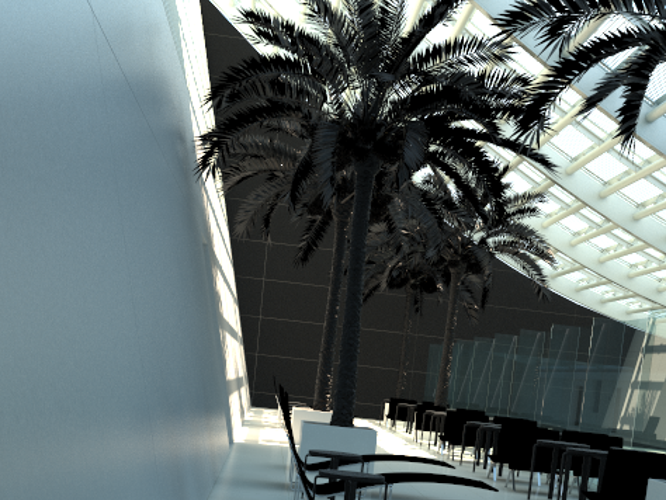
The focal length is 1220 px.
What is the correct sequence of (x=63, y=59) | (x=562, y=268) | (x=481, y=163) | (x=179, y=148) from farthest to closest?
(x=562, y=268), (x=481, y=163), (x=179, y=148), (x=63, y=59)

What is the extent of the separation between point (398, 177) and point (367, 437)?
11.2 feet

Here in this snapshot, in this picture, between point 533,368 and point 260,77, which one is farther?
point 533,368

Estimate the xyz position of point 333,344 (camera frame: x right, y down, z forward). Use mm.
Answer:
(9, 1710, 22623)

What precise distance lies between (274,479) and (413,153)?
4278 mm

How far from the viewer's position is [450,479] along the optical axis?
11.2 m

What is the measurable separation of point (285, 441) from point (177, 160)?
9147 millimetres

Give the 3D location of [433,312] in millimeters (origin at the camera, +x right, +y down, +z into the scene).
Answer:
(3369, 2070, 41688)

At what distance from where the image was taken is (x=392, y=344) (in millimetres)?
41522

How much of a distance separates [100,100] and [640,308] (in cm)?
3471

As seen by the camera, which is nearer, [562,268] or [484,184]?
[484,184]

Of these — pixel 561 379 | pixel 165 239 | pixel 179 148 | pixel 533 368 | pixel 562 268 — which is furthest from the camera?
pixel 562 268

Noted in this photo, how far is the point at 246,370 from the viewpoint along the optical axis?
41.1m

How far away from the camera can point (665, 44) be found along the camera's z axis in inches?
421

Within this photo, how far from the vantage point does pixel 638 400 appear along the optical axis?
644 inches

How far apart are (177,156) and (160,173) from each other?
3.45 meters

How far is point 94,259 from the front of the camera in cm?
593

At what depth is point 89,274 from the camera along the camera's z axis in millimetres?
5649

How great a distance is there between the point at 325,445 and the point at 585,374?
6.87 m

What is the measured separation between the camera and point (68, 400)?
14.8ft

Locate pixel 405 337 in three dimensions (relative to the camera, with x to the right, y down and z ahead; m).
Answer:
(2.24, 2.68, 38.40)

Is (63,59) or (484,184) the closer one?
(63,59)

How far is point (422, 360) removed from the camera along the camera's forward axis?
136 feet
